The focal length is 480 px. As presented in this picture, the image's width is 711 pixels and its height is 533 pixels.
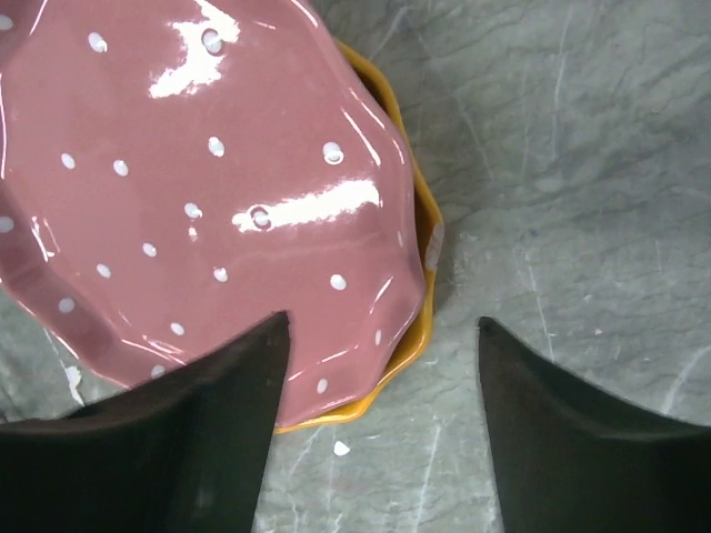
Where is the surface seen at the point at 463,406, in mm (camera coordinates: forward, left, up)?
(221, -51, -65)

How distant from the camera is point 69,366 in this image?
1.014 ft

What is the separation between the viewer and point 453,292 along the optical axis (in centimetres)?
20.2

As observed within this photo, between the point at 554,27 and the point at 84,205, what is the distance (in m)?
0.19

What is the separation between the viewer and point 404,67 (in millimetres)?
176

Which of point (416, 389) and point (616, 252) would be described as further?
point (416, 389)

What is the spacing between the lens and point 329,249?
183 millimetres

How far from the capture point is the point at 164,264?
212 millimetres

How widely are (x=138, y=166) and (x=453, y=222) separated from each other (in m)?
0.12

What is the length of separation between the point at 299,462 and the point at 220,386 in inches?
7.74

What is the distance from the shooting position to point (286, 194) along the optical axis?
0.582 ft

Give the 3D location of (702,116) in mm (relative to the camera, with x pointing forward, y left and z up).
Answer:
(147, -114, 50)

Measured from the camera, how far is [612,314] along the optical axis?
0.18 m

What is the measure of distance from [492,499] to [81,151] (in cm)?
24.1

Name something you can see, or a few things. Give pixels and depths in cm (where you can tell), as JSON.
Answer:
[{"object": "yellow plate", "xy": [426, 239]}, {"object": "pink plate", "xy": [176, 178], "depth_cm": 18.9}]

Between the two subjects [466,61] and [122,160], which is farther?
[122,160]

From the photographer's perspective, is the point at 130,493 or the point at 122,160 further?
the point at 122,160

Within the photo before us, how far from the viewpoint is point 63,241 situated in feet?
0.73
